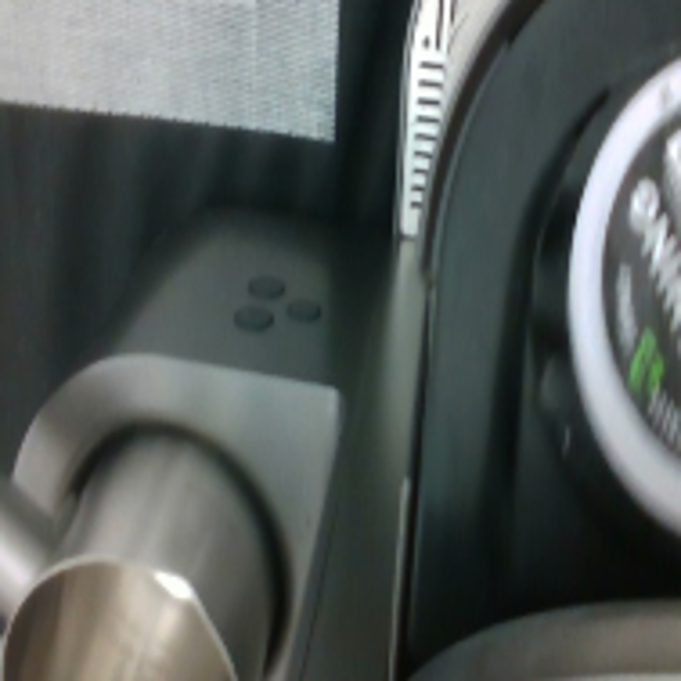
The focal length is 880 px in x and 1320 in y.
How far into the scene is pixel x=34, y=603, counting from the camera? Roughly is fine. Pixel x=34, y=603 sits about 31 cm away.
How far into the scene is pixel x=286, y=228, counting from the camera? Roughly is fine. Pixel x=286, y=228 sits about 43 cm away.
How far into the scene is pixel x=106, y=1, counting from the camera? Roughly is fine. Pixel x=106, y=1 sits about 45 cm away.
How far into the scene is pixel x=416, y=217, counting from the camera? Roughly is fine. Pixel x=416, y=217 sits about 42 cm away.
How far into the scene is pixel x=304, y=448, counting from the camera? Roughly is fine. Pixel x=304, y=448 sits about 34 cm away.
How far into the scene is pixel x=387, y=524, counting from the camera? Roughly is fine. Pixel x=387, y=524 sits about 28 cm away.
